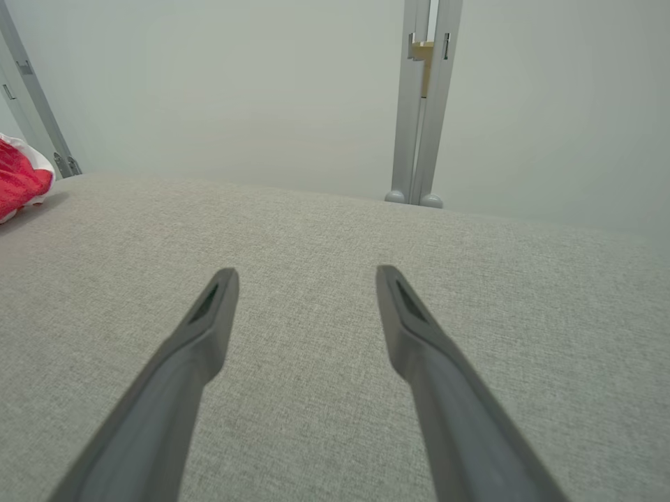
**Can you tell how far the surface at [546, 443] is from the camera? In cm, please.**
The estimated depth of the surface at [546, 443] from the camera is 17.2 cm.

**Can you tell how far the surface at [305, 314] is from the camera? In cm, please.**
The estimated depth of the surface at [305, 314] from the camera is 23.8 cm.

**Can you tell how far the surface at [352, 442] is from the camera? In cm, please.**
The estimated depth of the surface at [352, 442] from the camera is 17.0 cm.

**Can you tell how far the surface at [569, 351] is from the camera? In cm, please.**
The estimated depth of the surface at [569, 351] from the camera is 21.6 cm.

